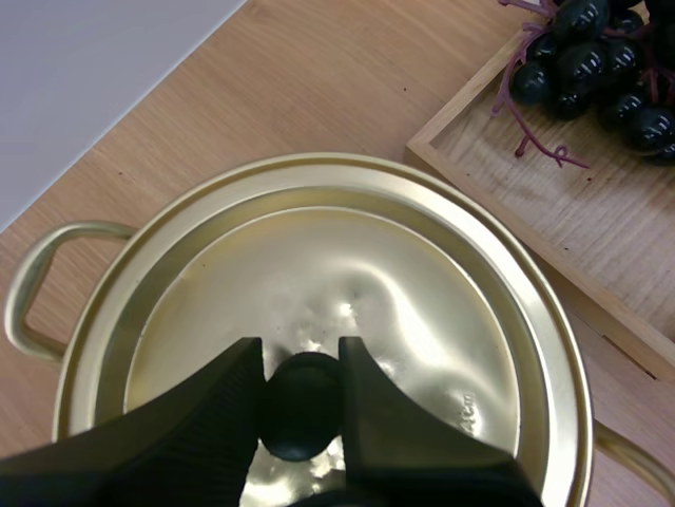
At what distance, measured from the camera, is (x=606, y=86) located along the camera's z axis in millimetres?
181

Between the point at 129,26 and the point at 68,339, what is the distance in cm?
19.8

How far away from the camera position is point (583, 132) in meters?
0.208

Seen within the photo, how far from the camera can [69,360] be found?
5.58 inches

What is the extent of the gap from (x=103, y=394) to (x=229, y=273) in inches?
2.37

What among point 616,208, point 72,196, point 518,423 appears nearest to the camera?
point 518,423

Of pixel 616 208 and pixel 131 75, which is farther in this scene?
pixel 131 75

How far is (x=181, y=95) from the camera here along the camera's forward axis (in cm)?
24.7

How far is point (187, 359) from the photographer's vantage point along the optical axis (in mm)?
145

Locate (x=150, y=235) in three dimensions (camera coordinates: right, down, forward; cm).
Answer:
(-7.1, -0.6, 15.0)

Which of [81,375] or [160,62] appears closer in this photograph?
[81,375]

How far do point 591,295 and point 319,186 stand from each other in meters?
0.128

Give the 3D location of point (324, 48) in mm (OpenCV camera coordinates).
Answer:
(-12, -121, 244)

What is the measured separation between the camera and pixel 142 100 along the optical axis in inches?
9.79

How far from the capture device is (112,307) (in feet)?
0.479

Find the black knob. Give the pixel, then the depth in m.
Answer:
(300, 411), 0.113 m

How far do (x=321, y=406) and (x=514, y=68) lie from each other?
17.1 cm

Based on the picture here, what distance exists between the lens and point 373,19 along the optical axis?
0.245m
